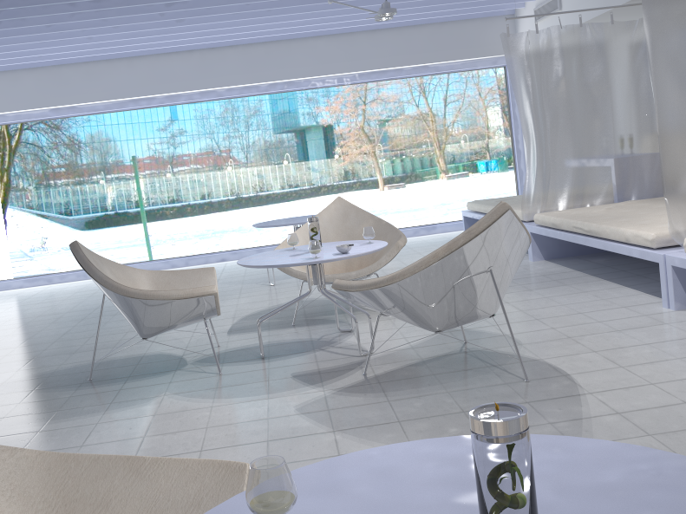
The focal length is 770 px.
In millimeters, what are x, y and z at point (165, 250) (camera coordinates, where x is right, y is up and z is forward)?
(-2458, 97, 10601)

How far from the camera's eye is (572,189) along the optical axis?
6293 mm

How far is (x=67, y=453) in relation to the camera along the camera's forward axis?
1.51 metres

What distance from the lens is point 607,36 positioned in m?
6.18

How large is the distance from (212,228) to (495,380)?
778 centimetres

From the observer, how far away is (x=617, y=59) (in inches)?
246

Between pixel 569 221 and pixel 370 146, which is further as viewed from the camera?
pixel 370 146

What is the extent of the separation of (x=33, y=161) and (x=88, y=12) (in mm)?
4423

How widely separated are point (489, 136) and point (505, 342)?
7385mm

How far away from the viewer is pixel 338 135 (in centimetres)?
1065

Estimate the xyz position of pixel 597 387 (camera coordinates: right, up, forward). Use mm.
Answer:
(1000, -513, 3047)

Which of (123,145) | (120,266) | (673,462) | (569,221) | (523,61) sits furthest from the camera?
(123,145)

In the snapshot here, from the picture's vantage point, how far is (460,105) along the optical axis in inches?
423

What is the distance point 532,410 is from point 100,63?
7.16 metres

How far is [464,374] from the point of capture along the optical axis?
3.44 m

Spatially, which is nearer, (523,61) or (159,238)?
(523,61)

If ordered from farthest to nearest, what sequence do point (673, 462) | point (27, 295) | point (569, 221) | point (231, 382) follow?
point (27, 295) → point (569, 221) → point (231, 382) → point (673, 462)

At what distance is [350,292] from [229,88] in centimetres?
598

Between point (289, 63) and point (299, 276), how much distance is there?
14.9 feet

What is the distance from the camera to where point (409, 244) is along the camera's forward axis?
848cm

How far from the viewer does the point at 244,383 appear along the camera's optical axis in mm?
3721

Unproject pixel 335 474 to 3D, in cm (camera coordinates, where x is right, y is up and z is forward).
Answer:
(-1, -33, 118)

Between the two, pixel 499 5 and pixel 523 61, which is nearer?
pixel 523 61
